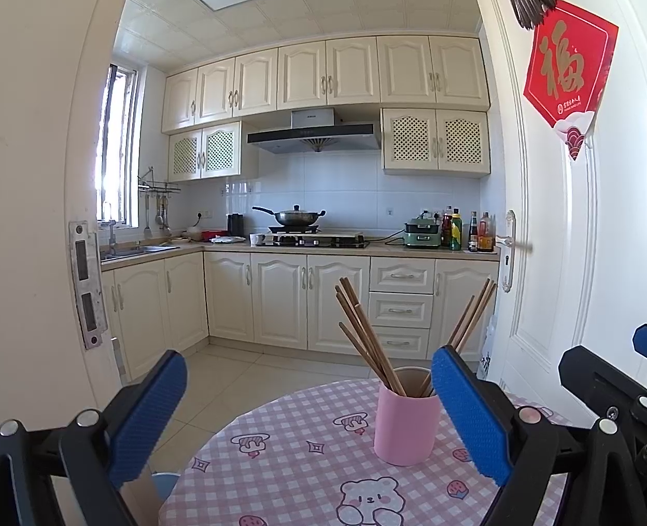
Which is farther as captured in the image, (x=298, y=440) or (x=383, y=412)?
(x=298, y=440)

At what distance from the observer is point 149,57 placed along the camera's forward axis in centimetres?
191.3

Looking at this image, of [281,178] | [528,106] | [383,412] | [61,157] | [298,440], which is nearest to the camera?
[61,157]

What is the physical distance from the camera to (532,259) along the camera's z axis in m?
0.741

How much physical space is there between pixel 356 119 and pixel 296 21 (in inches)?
34.01

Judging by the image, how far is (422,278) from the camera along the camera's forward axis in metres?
1.873

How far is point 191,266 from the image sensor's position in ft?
6.850

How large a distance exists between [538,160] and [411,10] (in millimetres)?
1557

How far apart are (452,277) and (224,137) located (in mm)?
1964

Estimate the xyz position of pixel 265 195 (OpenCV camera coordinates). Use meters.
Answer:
(-0.483, -0.565, 2.605)

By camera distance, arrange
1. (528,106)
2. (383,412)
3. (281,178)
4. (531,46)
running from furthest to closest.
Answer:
1. (281,178)
2. (528,106)
3. (531,46)
4. (383,412)

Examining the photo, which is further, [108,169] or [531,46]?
[108,169]

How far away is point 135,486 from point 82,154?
434 millimetres

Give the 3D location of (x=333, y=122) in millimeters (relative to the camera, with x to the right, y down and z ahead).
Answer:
(76, -963, 2051)

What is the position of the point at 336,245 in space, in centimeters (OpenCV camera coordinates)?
(8.4, -11.6, 212.4)

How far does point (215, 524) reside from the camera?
0.754 ft

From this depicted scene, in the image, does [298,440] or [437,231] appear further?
[437,231]

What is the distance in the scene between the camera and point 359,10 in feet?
5.125

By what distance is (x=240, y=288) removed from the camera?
7.176ft

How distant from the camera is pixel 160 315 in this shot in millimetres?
1777

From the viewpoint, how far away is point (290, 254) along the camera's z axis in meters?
2.062

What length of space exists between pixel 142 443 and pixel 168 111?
2.926m

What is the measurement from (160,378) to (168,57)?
9.231 ft
